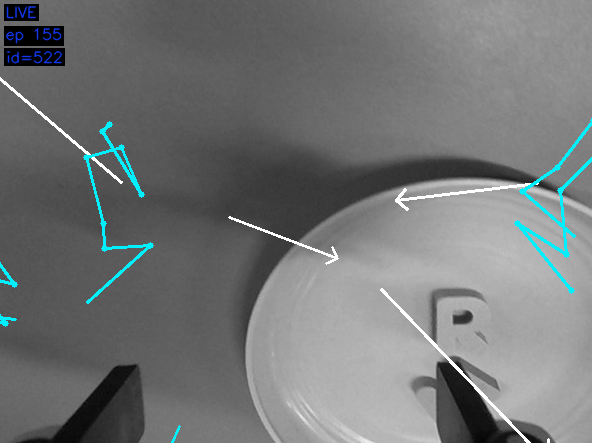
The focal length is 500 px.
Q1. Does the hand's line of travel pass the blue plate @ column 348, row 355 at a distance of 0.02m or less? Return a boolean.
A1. false

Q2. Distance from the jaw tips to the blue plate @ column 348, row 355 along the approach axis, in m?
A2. 0.09m

